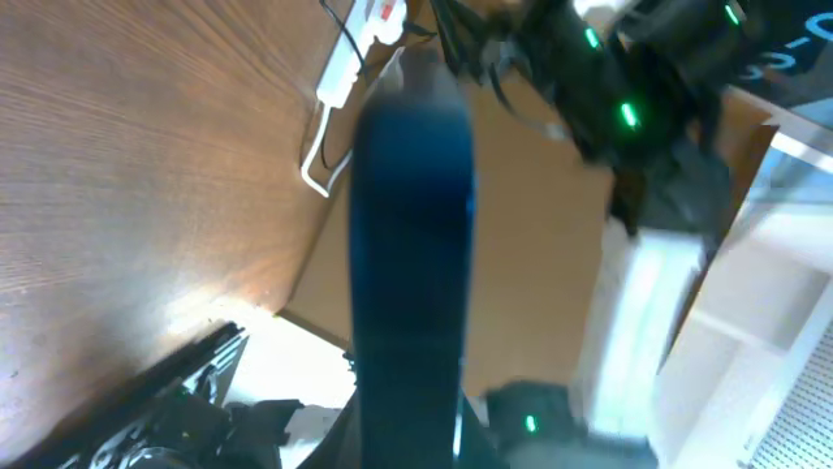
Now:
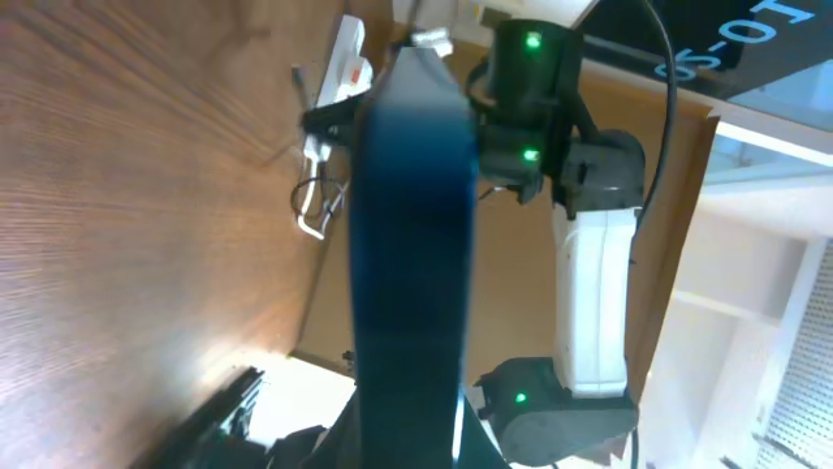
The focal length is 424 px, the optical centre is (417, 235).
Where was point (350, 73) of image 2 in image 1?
[381, 8]
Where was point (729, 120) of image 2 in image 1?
[788, 132]
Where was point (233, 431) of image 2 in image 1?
[198, 390]
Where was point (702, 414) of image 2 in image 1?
[687, 433]
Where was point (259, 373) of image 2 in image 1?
[239, 330]
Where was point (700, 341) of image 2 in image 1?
[699, 361]
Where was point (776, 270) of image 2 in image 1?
[793, 300]
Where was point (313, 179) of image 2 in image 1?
[323, 126]
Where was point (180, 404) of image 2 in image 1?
[138, 353]
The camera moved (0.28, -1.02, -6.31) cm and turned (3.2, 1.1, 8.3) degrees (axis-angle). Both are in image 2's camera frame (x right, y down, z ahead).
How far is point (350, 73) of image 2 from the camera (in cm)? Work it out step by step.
In image 1: (381, 8)
Lens distortion: small
Corrected for the turn = (381, 8) rotated by (-3.2, -1.1, -8.3) degrees = (344, 45)
Parallax in y = 45 − 73 = -28 px
Pixels from centre = 45 − 235 = -190 px
Depth = (focal length × move down − pixels from centre × move ahead) / parallax = (424 × (-1.02) − (-190) × (-6.31)) / (-28) = (-432.48 − 1198.9) / (-28) = -1631.38 / (-28) = 58.3 cm
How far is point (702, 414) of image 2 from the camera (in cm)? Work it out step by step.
In image 1: (687, 433)
Lens distortion: small
Corrected for the turn = (687, 433) rotated by (-3.2, -1.1, -8.3) degrees = (710, 418)
Parallax in x = 710 − 702 = 8 px, too small to triangulate
Estimated depth ≈ 231.4 cm
